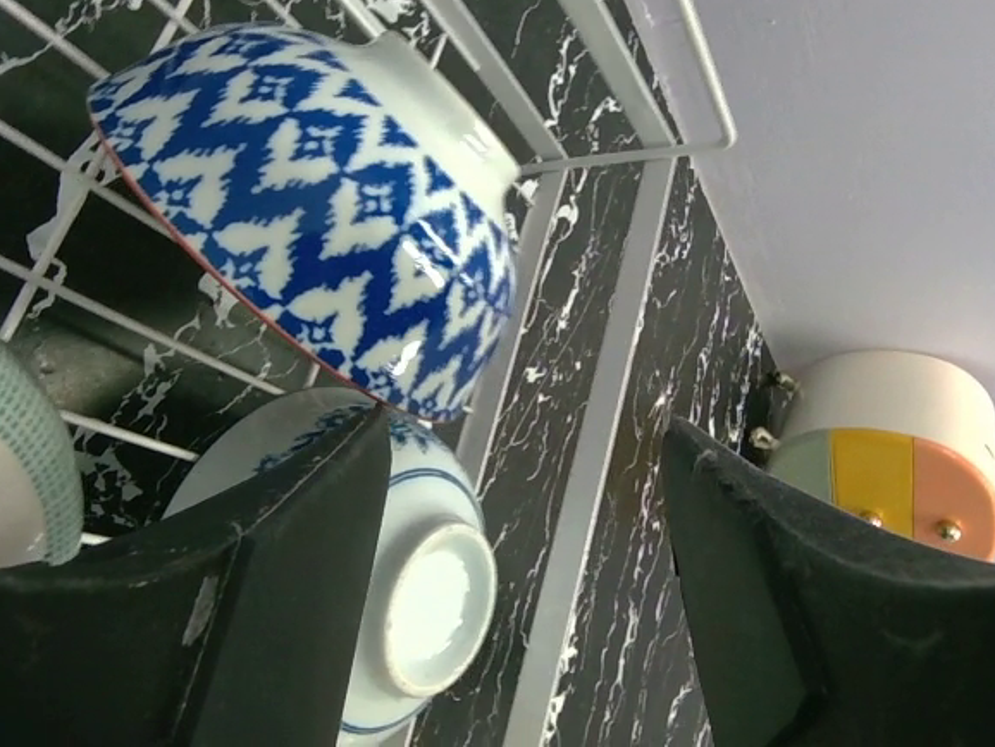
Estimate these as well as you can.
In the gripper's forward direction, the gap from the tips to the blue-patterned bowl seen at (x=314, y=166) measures 1.1 inches.
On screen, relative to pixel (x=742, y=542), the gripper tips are higher.
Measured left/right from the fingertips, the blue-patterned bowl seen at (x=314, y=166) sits 1.6 inches left.
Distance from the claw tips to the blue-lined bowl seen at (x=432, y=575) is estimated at 2.7 inches.
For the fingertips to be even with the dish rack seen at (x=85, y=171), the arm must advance 3.4 inches.
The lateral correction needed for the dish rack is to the left.
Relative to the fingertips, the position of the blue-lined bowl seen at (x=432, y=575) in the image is lower.
